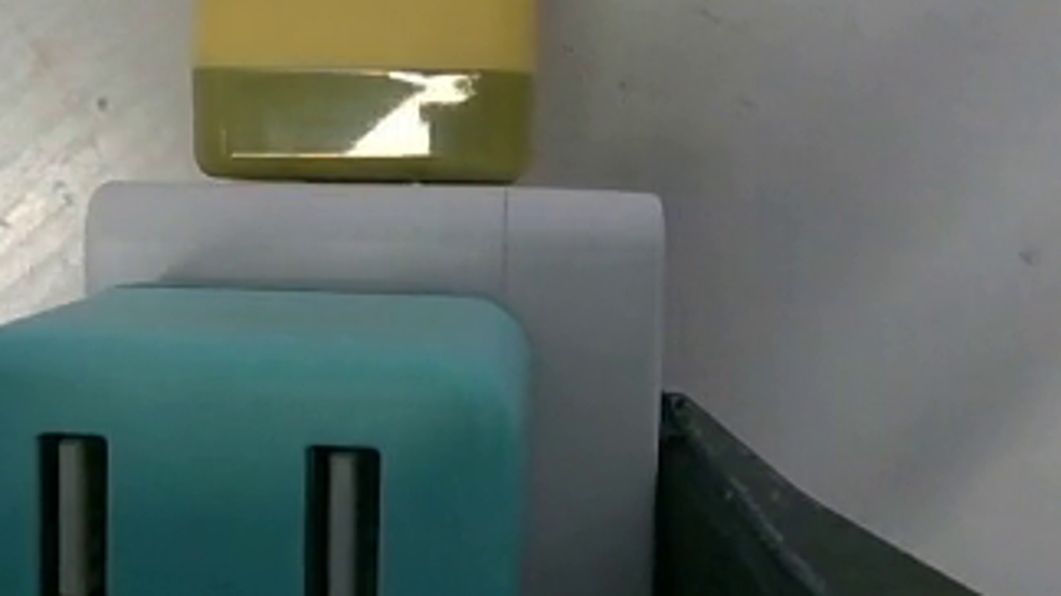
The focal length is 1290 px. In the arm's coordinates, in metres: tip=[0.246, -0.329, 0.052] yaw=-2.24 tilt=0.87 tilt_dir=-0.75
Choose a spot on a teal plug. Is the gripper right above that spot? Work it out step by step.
Teal plug: at (214, 499)
Going straight down, the gripper lands at: (386, 412)
Gap right in the image ≈ -0.015 m
Gap up in the image ≈ 0.002 m
Image right, in the arm's axes = (cos(yaw), sin(yaw)) = (cos(-2.24), sin(-2.24)) = (-0.620, -0.784)
Image up, in the arm's axes = (-sin(yaw), cos(yaw)) = (0.784, -0.620)
Move = gap right × image right + gap up × image up = -0.015 × (-0.620, -0.784) + 0.002 × (0.784, -0.620) = (0.011, 0.011) m
Target = tip + move = (0.246, -0.329) + (0.011, 0.011) = (0.257, -0.318) m
Length of the move = √(0.011² + 0.011²) = 0.016 m
Lined up (within 0.02 m)? 0.016 < 0.02, so yes
